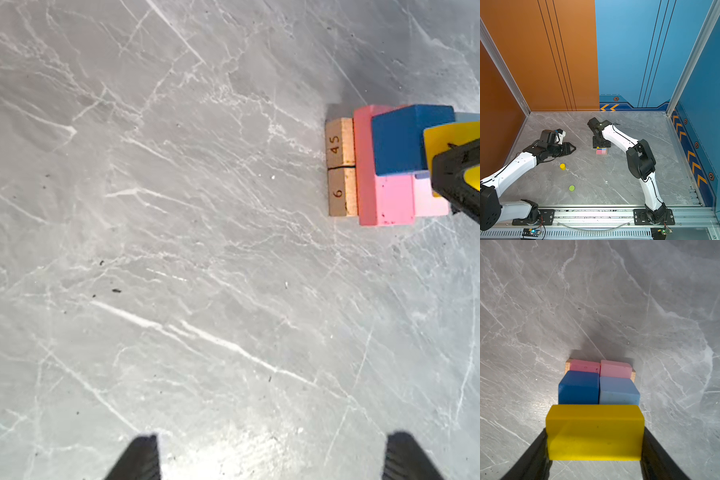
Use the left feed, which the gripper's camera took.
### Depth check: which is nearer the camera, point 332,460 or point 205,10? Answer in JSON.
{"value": "point 205,10"}

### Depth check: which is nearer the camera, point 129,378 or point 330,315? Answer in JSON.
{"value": "point 129,378"}

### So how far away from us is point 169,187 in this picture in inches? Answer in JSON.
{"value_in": 8.9}

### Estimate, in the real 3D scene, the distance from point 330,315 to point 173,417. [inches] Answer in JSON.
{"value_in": 3.8}

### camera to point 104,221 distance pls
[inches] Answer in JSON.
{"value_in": 8.3}

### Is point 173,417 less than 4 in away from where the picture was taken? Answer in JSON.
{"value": false}

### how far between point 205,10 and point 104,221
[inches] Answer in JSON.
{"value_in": 4.2}

